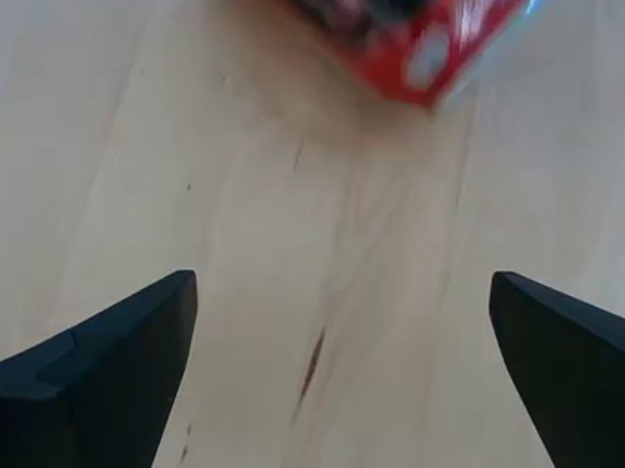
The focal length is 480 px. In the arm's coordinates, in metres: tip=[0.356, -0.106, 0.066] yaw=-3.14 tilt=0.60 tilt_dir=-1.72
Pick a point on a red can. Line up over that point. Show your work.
Red can: at (405, 2)
Going straight down, the gripper lands at: (305, 304)
Gap right in the picture: about 0.026 m
Gap up in the picture: about 0.091 m
Picture right, in the arm's axes = (cos(yaw), sin(yaw)) = (cos(-3.14), sin(-3.14)) = (-1.000, -0.002)
Picture up, in the arm's axes = (-sin(yaw), cos(yaw)) = (0.002, -1.000)
Move = gap right * picture right + gap up * picture up = 0.026 * (-1.000, -0.002) + 0.091 * (0.002, -1.000) = (-0.026, -0.091) m
Target = tip + move = (0.356, -0.106) + (-0.026, -0.091) = (0.330, -0.197) m
Distance to move = sqrt((-0.026)^2 + (-0.091)^2) = 0.095 m
Already lined up (within 0.02 m)? 0.095 >= 0.02, so no
